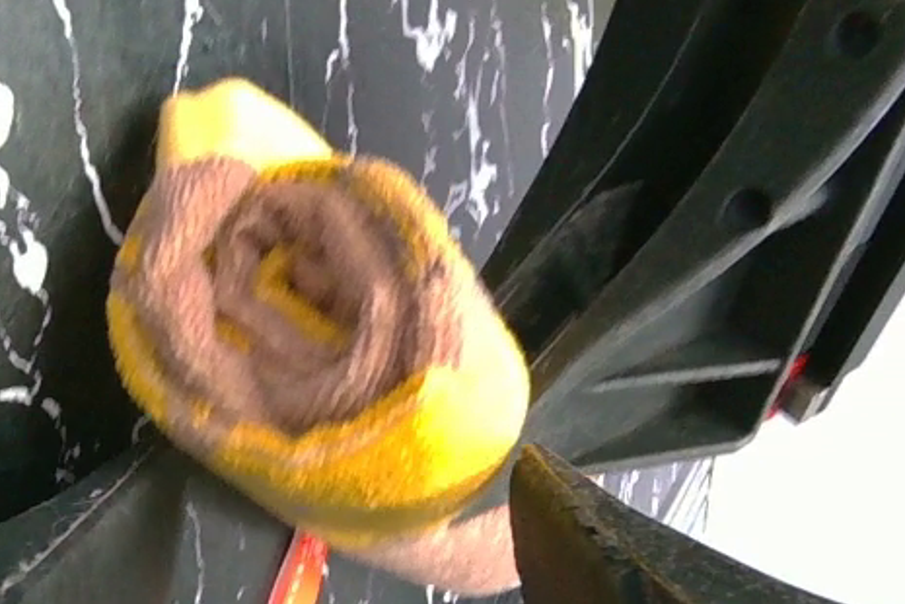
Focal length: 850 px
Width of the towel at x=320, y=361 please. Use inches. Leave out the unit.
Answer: 2.6
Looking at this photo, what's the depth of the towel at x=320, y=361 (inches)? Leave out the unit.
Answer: 4.6
